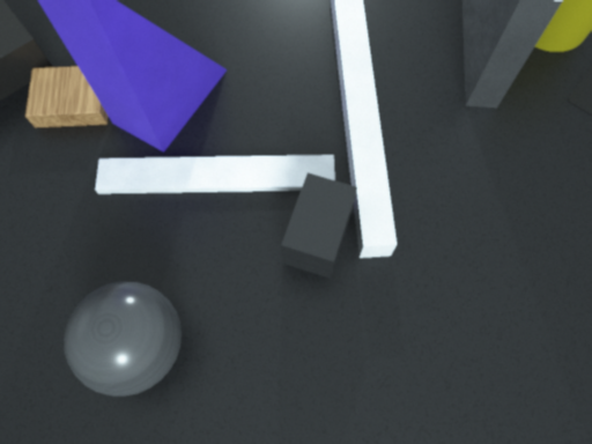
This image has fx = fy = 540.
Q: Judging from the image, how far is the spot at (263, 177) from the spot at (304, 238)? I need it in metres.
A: 0.07 m
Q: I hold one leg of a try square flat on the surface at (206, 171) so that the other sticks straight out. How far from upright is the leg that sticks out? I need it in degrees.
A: 0 degrees
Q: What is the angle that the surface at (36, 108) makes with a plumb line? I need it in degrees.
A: 89 degrees
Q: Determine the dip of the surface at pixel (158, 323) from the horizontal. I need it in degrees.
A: 51 degrees
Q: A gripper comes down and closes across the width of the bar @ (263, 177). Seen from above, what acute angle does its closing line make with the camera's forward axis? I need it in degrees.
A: 1 degree
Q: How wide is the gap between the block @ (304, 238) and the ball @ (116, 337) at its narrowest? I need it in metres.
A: 0.08 m
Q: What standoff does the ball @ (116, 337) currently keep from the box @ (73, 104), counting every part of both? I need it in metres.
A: 0.14 m
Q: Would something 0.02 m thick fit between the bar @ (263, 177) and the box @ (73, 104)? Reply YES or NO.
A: YES
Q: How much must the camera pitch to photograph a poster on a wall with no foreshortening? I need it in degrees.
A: 69 degrees
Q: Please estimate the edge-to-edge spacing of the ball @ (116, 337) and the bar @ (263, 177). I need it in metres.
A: 0.08 m
